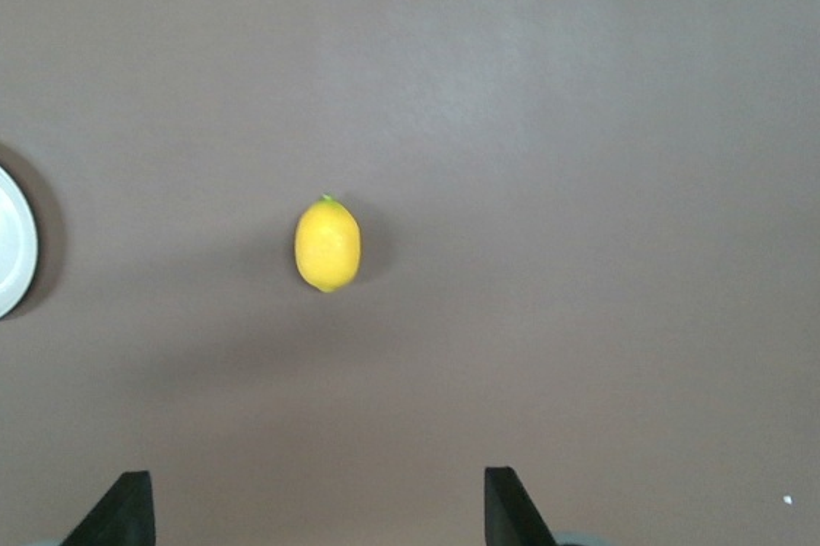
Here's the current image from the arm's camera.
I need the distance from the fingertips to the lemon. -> 36.2 cm
